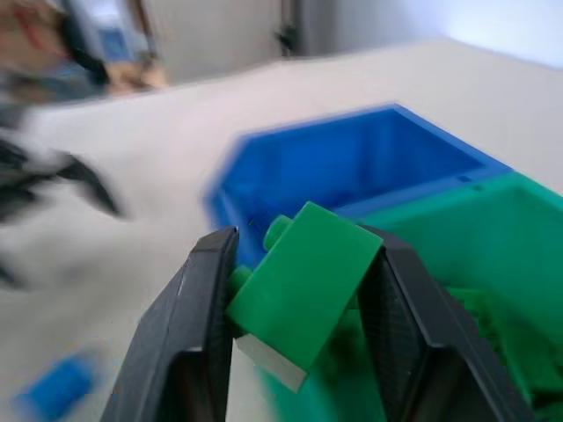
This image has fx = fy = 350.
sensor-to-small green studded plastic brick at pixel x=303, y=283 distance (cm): 7
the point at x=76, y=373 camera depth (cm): 19
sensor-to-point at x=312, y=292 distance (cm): 7
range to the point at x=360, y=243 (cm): 8
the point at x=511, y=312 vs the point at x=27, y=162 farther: point at x=27, y=162
